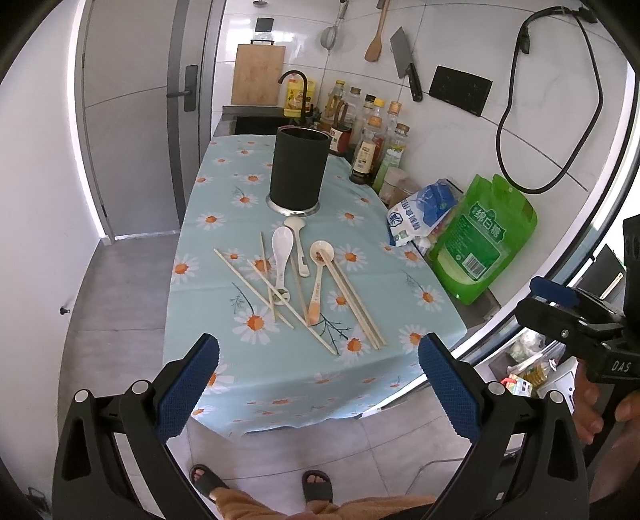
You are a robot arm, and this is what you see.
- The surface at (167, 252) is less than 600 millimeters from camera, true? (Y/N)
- N
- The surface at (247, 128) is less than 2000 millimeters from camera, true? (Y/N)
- Y
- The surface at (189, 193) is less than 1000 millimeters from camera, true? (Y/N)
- N
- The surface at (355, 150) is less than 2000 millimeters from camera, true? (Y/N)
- Y
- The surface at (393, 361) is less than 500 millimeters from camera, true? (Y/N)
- Y
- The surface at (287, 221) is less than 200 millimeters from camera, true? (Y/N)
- N
